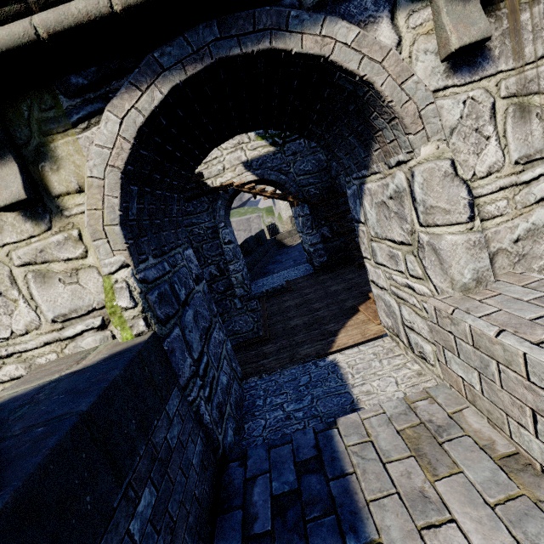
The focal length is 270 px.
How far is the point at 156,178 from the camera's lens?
3066mm

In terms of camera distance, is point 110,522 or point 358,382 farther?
point 358,382

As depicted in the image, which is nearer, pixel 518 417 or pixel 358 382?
pixel 518 417

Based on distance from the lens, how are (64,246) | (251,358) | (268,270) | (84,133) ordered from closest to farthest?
1. (84,133)
2. (64,246)
3. (251,358)
4. (268,270)

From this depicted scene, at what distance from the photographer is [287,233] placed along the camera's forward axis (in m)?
21.2

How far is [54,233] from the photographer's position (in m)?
2.48

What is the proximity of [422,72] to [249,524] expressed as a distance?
417 cm

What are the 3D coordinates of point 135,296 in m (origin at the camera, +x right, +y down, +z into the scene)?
(-1.25, 0.22, 2.48)

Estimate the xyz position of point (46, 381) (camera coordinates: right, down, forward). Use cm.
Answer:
(-182, 88, 219)

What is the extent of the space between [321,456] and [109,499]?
192 centimetres

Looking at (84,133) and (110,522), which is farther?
(84,133)

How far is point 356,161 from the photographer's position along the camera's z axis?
370cm

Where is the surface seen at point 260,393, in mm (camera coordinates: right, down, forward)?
(-197, 2097, 4676)

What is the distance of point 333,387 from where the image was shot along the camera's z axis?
424 centimetres

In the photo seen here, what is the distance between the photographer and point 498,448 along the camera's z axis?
224 cm

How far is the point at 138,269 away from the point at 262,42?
222 centimetres

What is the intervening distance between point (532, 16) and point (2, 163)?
4.65 metres

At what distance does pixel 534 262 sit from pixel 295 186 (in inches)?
322

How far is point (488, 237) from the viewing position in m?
2.71

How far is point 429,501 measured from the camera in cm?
204

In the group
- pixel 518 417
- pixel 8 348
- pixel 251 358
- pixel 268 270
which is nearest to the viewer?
pixel 518 417

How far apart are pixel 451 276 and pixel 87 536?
3.19m

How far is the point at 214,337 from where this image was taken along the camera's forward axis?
4.20m
